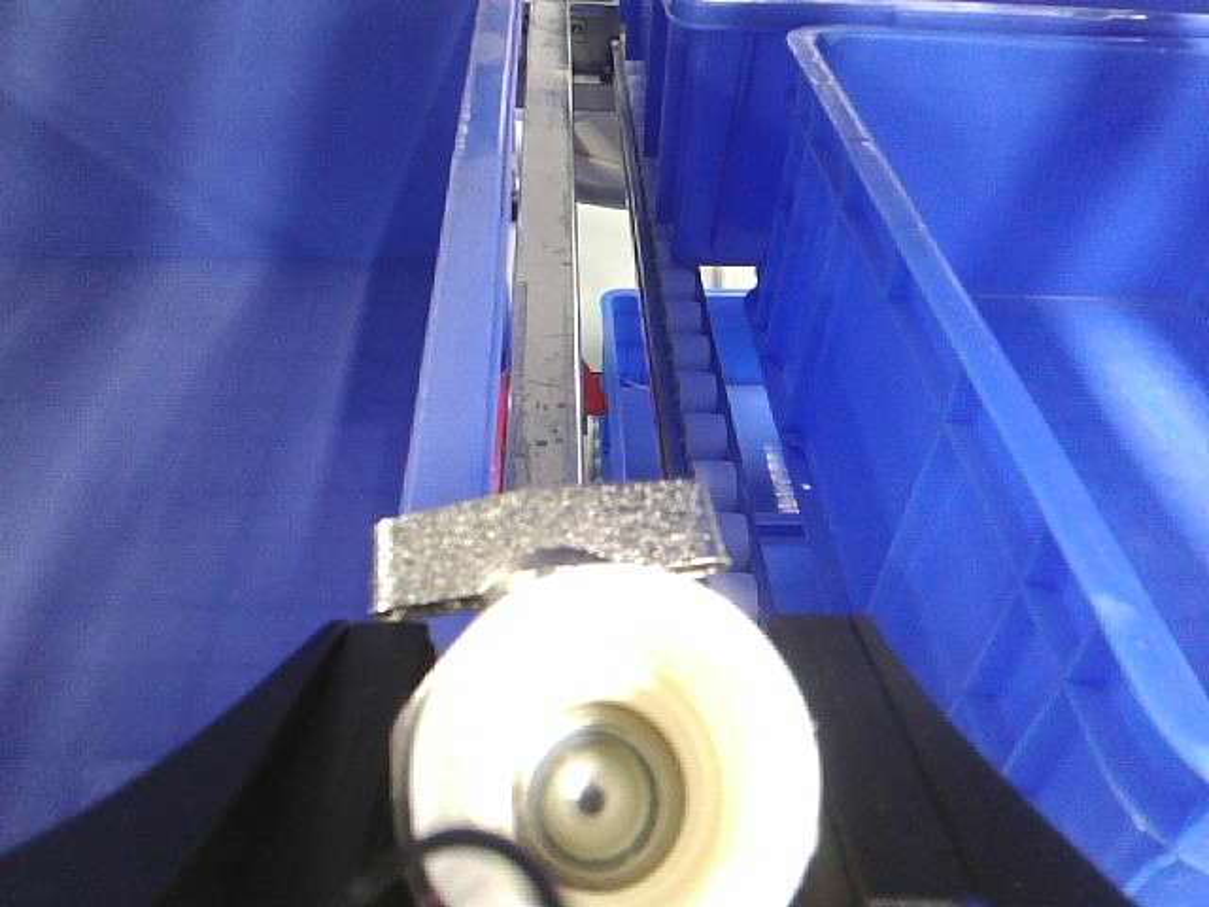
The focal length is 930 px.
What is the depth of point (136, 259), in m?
0.53
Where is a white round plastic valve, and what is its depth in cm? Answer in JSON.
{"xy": [614, 722], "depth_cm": 8.8}
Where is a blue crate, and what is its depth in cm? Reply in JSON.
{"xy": [985, 339], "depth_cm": 27.6}
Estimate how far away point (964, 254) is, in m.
0.57
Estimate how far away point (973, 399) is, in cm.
26.7
